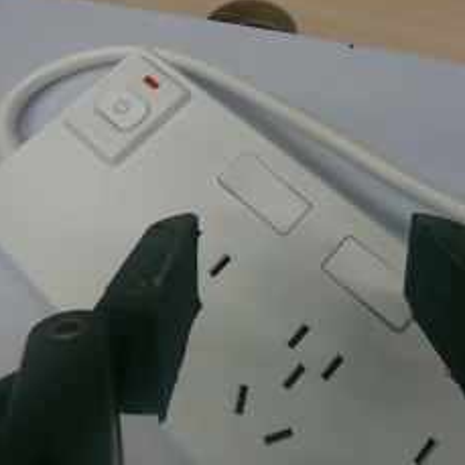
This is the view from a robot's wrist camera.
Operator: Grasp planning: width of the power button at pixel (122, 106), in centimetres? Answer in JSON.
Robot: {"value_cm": 1.2}
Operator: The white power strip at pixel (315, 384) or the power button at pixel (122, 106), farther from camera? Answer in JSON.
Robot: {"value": "power button"}
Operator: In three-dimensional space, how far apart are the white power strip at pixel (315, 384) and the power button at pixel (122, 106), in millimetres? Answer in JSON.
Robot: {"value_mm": 110}
